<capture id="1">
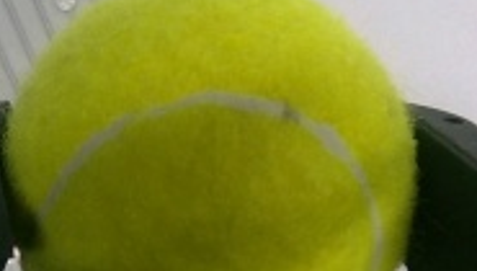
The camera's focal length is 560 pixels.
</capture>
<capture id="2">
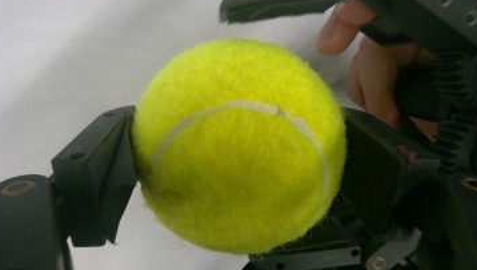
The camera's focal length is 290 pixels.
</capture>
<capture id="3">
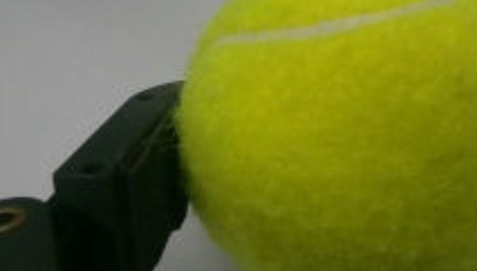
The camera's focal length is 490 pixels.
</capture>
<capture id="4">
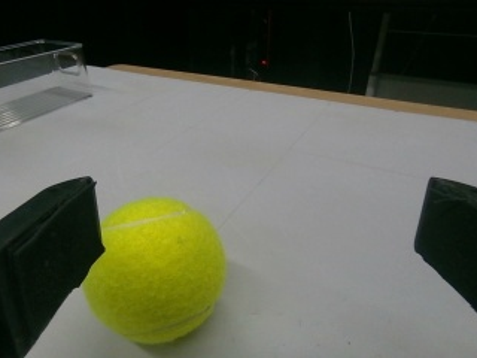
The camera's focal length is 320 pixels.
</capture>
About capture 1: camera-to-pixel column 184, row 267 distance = 8.3 centimeters.
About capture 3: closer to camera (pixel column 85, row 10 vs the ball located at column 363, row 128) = The ball located at column 363, row 128.
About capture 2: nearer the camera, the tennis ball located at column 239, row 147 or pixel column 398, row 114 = The tennis ball located at column 239, row 147.
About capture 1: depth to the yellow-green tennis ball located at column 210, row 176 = 8.0 centimeters.
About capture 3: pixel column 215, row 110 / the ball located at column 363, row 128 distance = 1.9 centimeters.
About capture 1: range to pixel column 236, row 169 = 8.0 centimeters.
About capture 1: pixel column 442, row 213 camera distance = 9.6 centimeters.
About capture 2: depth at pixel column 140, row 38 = 16.3 centimeters.
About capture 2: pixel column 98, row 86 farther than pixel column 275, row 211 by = 7.7 centimeters.
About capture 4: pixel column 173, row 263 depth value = 12.8 centimeters.
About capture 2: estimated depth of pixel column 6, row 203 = 6.0 centimeters.
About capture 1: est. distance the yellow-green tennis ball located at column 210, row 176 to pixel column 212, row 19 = 2.4 centimeters.
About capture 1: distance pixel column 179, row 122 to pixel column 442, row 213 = 4.8 centimeters.
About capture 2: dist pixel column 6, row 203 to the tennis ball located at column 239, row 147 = 5.6 centimeters.
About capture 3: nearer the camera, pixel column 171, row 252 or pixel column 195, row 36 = Pixel column 171, row 252.
